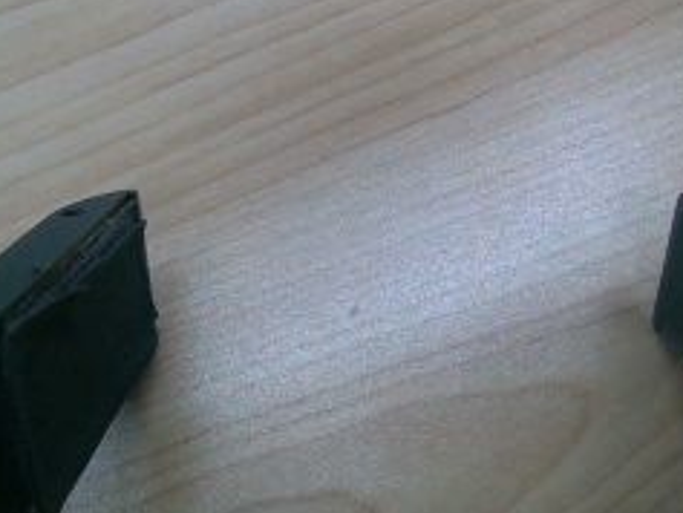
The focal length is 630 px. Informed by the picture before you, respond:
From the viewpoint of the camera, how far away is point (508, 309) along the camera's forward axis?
0.333 feet

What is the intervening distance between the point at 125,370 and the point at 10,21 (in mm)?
86

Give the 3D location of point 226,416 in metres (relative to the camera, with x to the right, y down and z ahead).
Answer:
(-0.017, 0.024, 0.096)

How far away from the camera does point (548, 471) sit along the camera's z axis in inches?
3.62

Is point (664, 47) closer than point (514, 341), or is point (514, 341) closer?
point (514, 341)

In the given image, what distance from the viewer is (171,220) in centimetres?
10.9

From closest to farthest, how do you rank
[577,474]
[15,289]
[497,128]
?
[15,289] < [577,474] < [497,128]

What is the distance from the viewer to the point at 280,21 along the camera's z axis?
126 millimetres

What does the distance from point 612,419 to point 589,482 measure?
0.010 metres

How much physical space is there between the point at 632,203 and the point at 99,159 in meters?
0.096

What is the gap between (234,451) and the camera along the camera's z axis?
9.4 cm

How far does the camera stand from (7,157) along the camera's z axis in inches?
4.52

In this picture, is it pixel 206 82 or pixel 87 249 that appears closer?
pixel 87 249

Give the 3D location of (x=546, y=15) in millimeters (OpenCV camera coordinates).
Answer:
(42, -50, 126)

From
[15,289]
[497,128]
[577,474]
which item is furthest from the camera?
[497,128]

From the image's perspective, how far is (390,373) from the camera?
0.098 meters

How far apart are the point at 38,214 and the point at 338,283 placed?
0.177 feet

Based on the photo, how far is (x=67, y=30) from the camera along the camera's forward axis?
12.6cm

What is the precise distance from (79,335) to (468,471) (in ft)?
0.187

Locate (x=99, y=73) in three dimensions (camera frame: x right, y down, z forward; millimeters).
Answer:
(-47, -36, 122)

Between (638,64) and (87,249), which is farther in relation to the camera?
(638,64)

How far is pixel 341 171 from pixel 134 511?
0.063m

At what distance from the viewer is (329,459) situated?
0.306 feet
